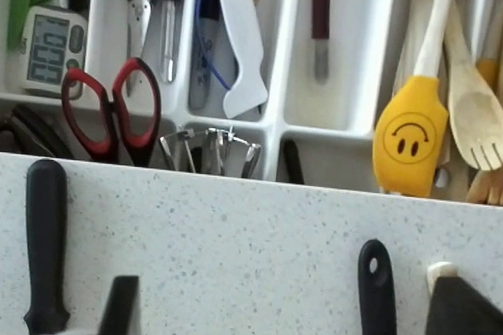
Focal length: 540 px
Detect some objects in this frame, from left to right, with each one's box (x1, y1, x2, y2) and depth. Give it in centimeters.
1. digital kitchen timer: [20, 6, 88, 97], 52.8 cm
2. red scissors: [61, 58, 161, 168], 51.5 cm
3. black handled utensil: [282, 139, 305, 185], 54.7 cm

